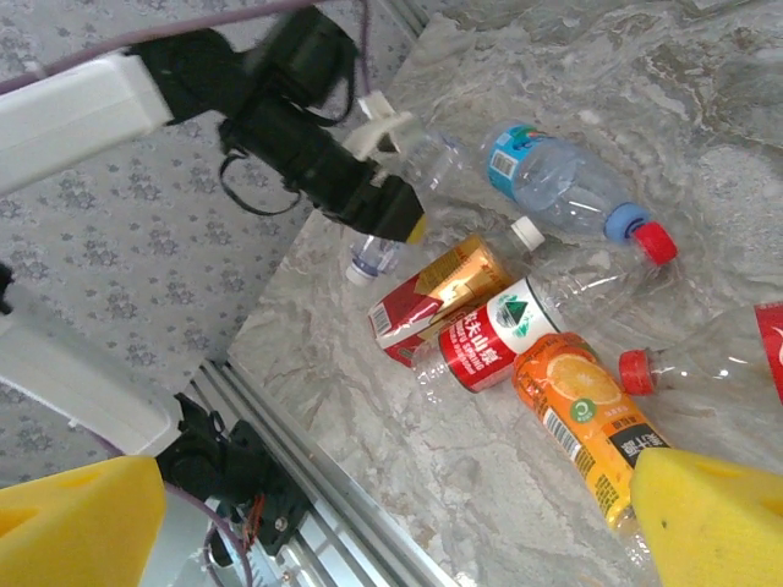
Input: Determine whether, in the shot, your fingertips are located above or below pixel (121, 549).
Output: above
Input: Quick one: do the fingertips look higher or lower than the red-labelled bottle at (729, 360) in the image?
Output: lower
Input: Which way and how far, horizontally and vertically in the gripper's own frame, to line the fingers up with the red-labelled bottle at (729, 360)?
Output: 19.4 cm to the right / 7.9 cm down
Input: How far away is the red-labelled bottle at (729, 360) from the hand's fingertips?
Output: 26.3 cm
